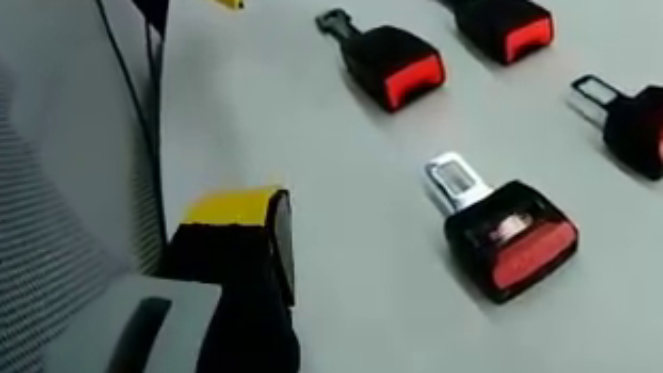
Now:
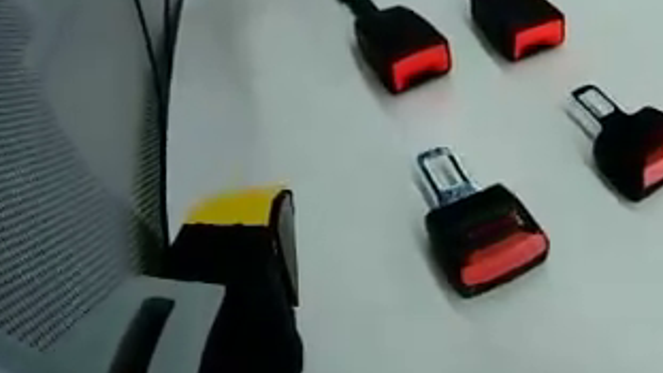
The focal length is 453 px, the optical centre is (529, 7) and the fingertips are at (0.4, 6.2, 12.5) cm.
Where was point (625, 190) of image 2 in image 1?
[643, 170]
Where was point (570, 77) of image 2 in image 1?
[565, 72]
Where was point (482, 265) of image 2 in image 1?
[511, 264]
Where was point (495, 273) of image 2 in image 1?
[526, 271]
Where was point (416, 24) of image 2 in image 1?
[405, 39]
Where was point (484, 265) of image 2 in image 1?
[512, 265]
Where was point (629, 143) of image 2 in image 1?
[637, 121]
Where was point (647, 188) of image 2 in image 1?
out of view
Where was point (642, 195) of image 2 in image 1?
[662, 171]
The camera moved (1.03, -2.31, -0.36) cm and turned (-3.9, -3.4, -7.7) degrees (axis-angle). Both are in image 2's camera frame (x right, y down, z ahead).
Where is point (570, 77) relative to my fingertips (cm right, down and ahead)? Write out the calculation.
Match in image 1: (565, 72)
Lens distortion: small
Corrected for the turn = (565, 72) rotated by (3.9, 3.4, 7.7) degrees = (585, 47)
Parallax in y = 47 - 77 = -30 px
Pixels from centre = 47 - 7 = 40 px
Depth = (focal length * move down - pixels from centre * move ahead) / parallax = (453 * (-2.31) - 40 * (-0.36)) / (-30) = (-1046.43 - (-14.4)) / (-30) = -1032.03 / (-30) = 34.4 cm
Right of the camera = (x - centre x) * depth / focal length = (570 - 529) * 34.4 / 453 = 3.1 cm
Down from the camera = (y - centre y) * depth / focal length = (77 - 7) * 34.4 / 453 = 5.3 cm
From the fingertips = (right, down, depth) - fingertips = (3.1, 5.3, 34.4) - (0.4, 6.2, 12.5) = (2.7, -0.9, 21.9) cm
Would the fingertips close on that exact spot? no
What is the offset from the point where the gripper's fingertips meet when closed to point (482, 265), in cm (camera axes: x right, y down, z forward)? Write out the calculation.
Match in image 1: (511, 264)
Lens distortion: too large to triangulate
Depth: about 18.8 cm
Right of the camera: about -2.2 cm
Down from the camera: about 12.2 cm
From the fingertips = (right, down, depth) - fingertips = (-2.2, 12.2, 18.8) - (0.4, 6.2, 12.5) = (-2.6, 6.0, 6.3) cm
Would the fingertips close on that exact spot? no
